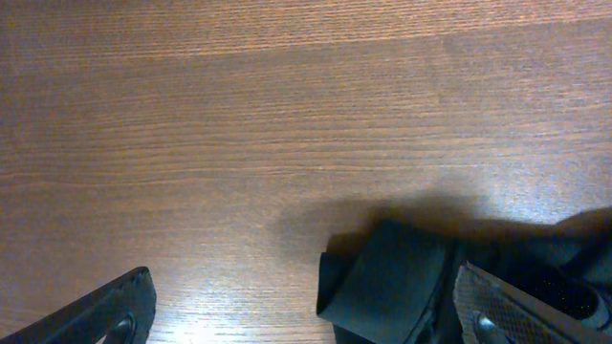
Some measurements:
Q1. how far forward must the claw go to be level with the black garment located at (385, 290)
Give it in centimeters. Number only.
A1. 9.9

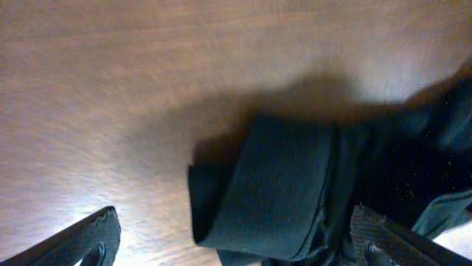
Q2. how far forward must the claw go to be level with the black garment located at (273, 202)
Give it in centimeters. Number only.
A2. 4.5

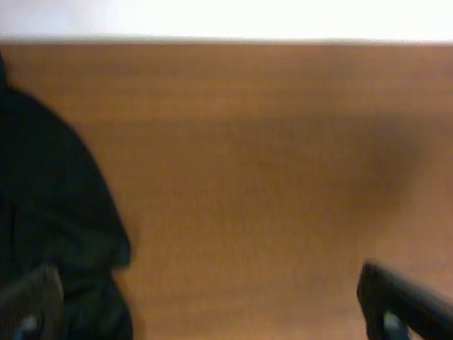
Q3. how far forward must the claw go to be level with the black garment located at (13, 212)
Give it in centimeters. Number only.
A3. 22.0

